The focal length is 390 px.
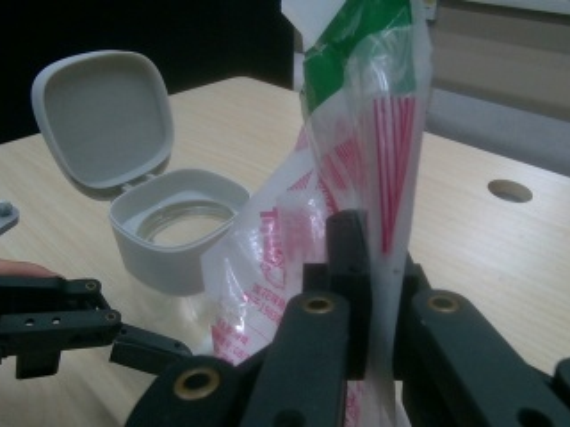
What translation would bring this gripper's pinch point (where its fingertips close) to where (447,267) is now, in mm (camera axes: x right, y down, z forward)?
(127, 42, 225)

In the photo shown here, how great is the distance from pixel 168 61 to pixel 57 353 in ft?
3.75

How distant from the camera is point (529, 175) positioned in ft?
1.54

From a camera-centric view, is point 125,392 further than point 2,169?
No

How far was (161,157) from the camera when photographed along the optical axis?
26.7 cm

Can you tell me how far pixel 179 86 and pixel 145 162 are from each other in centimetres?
107.0

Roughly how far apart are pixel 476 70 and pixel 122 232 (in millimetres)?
1748

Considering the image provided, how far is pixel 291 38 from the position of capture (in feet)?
4.77

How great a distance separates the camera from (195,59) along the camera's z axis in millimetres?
1248

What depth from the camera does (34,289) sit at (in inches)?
7.55

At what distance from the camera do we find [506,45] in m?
1.46

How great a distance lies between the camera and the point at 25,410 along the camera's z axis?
0.25 m

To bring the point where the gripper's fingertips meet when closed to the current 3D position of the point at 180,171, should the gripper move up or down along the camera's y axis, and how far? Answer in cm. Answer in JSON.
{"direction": "up", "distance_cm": 3.5}

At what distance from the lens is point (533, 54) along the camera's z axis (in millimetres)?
1421

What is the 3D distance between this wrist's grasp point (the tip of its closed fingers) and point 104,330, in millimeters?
143

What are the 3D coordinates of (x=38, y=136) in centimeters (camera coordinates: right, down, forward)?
(-34.5, -10.9, 57.6)

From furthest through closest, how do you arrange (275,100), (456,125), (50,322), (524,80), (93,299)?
(456,125)
(524,80)
(275,100)
(93,299)
(50,322)

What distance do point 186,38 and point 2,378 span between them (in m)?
1.13

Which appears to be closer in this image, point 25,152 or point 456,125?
point 25,152

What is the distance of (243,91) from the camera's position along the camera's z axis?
721 mm

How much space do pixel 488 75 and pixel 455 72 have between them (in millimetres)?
143

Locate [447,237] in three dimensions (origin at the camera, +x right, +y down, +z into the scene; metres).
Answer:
(0.162, 0.024, 0.372)

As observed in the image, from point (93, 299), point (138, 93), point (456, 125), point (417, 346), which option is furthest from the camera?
point (456, 125)

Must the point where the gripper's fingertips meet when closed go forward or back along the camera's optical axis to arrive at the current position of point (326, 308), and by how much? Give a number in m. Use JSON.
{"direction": "back", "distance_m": 0.041}

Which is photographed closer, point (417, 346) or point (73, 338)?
point (417, 346)

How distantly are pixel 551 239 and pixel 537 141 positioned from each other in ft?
6.55

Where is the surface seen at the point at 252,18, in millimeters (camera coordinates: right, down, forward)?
(-110, -666, 1334)
